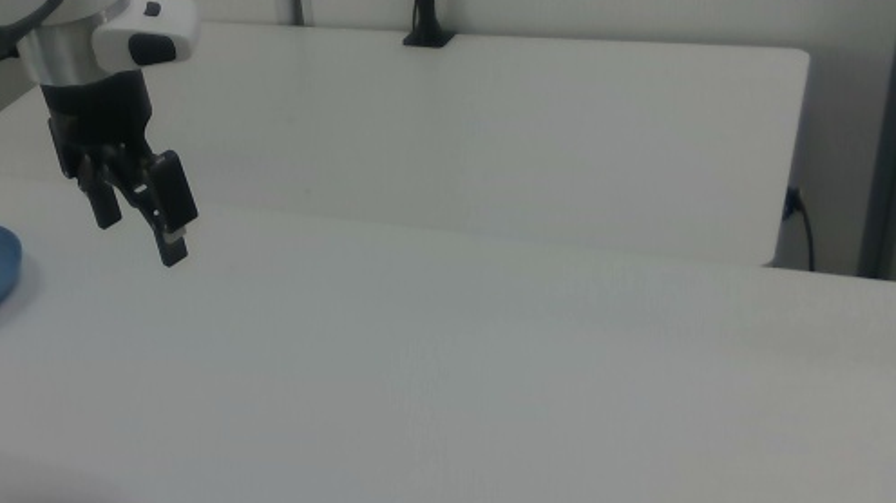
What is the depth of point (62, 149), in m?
0.90
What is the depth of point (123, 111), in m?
0.81
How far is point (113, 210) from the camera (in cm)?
93.7
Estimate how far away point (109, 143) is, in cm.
81.5
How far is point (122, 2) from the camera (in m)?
0.77
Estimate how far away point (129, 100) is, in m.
0.81
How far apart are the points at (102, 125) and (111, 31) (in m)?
0.08
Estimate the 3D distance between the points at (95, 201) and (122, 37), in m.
0.20
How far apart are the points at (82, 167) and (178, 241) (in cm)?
10.0
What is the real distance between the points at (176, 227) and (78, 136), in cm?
9.8
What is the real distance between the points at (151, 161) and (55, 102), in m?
0.08
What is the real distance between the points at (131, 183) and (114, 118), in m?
0.06
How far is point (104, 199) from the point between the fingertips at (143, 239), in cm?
5.0
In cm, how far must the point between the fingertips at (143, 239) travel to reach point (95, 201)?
5.3
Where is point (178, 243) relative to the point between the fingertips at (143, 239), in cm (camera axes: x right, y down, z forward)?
3.5, 0.4, -4.9
